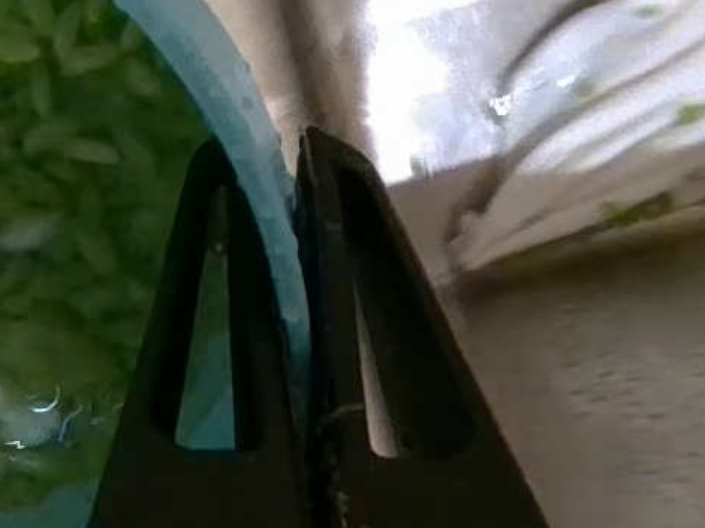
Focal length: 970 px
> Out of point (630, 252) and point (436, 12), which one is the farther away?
point (630, 252)
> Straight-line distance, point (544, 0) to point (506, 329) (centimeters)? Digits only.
12.6
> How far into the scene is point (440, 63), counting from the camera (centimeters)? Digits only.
35.8
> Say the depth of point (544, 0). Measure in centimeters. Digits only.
35.0
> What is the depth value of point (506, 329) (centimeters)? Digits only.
39.4
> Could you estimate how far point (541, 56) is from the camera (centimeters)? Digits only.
35.6
